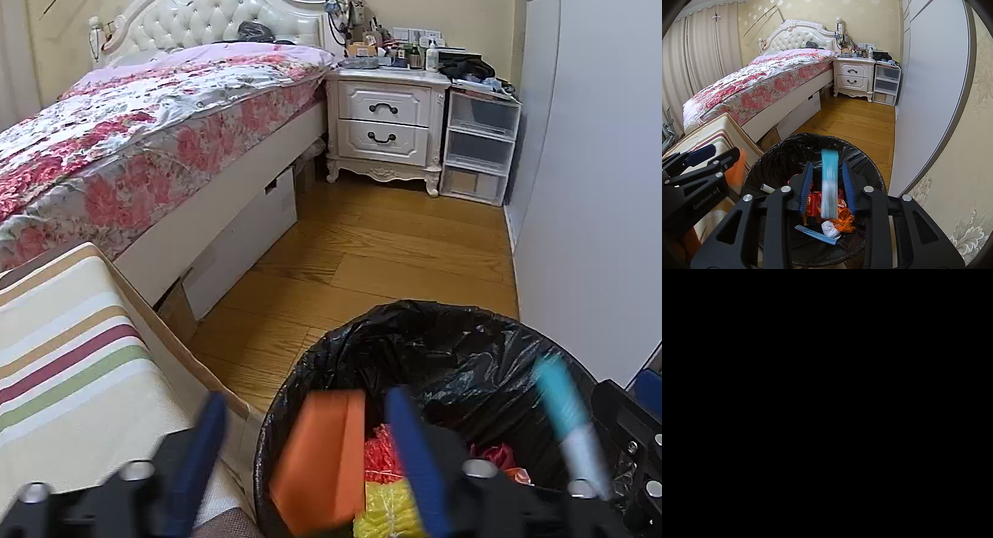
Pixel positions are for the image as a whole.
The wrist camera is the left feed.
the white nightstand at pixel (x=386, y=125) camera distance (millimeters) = 1535
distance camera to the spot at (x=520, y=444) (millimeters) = 256
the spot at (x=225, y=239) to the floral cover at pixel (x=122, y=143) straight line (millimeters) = 507
